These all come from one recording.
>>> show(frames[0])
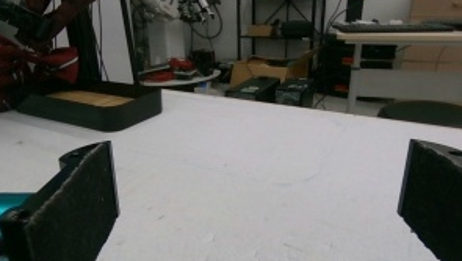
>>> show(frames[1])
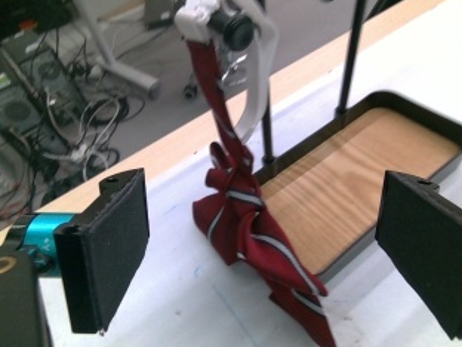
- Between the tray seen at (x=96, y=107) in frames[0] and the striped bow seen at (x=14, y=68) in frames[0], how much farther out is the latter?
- 0.08 metres.
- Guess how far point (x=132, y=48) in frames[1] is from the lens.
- 1.86 metres.
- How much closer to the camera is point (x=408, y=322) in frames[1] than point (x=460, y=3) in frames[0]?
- 1.78 metres.
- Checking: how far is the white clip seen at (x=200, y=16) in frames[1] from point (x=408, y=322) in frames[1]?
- 0.22 metres.
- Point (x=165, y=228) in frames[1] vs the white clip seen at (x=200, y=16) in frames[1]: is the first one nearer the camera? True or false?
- False.
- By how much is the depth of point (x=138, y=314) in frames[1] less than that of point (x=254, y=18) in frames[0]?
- 2.82 metres.
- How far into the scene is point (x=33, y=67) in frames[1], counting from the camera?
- 1.28 metres.
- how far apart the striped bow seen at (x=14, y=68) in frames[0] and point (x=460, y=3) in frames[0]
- 2.31 metres.
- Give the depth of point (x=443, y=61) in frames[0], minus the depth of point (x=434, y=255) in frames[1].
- 2.08 metres.
